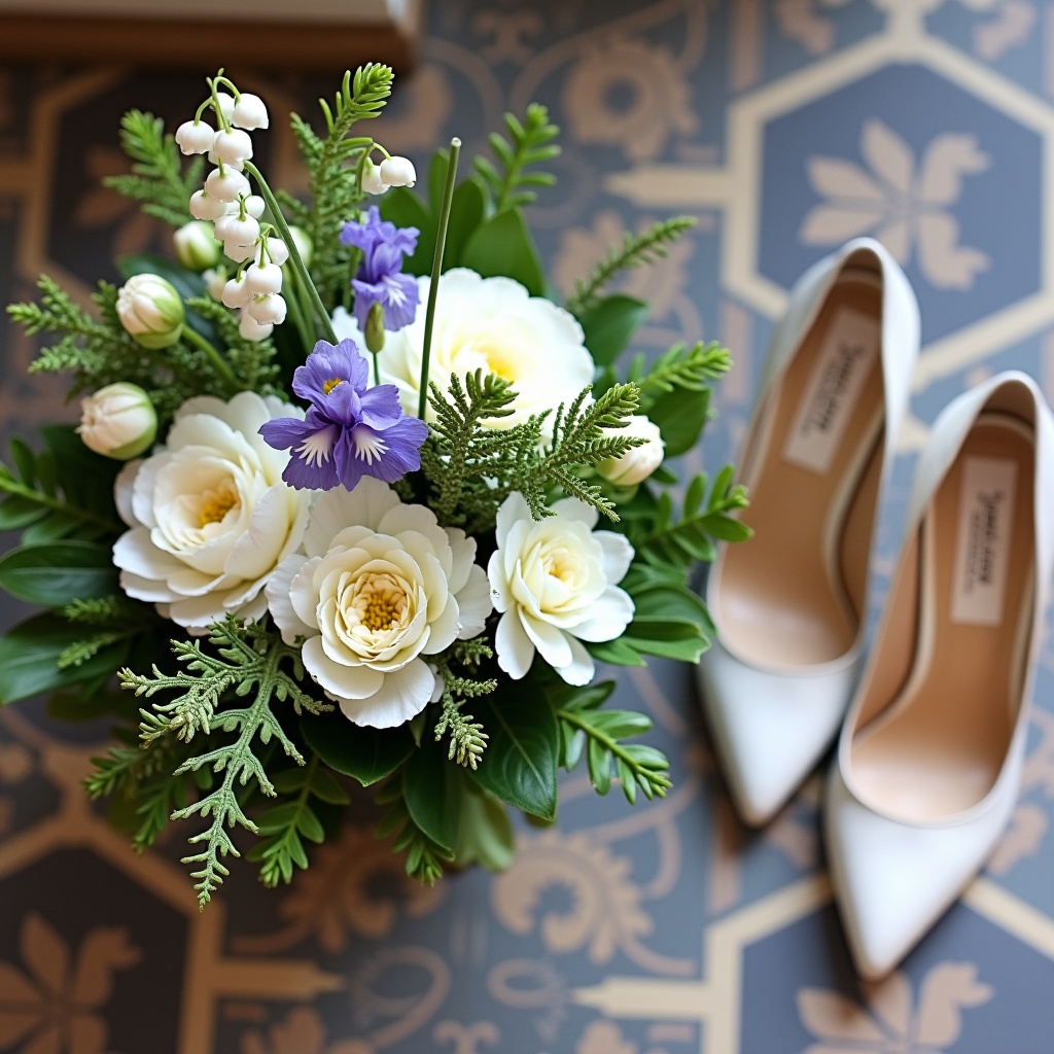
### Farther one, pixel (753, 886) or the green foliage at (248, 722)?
pixel (753, 886)

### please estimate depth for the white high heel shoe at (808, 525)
0.811 m

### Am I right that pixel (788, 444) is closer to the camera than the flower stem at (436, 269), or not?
no

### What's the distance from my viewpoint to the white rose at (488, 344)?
0.589 m

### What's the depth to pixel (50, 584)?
0.645 m

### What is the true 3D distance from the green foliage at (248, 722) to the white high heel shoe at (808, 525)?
0.339 m

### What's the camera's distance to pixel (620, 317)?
0.677 m

